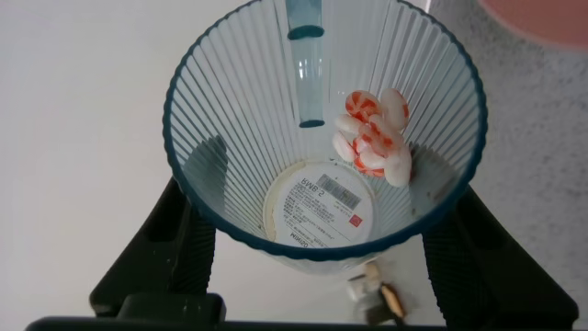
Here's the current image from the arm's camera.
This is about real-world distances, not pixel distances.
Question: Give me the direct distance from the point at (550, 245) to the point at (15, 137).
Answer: 63.8 cm.

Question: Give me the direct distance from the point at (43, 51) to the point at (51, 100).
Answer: 6.3 cm.

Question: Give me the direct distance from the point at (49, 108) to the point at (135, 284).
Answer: 44.0 cm.

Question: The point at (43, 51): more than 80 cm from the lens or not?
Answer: No.

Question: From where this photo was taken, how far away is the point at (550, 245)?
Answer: 26.9 cm.

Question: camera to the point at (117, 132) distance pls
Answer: 41.6 cm.

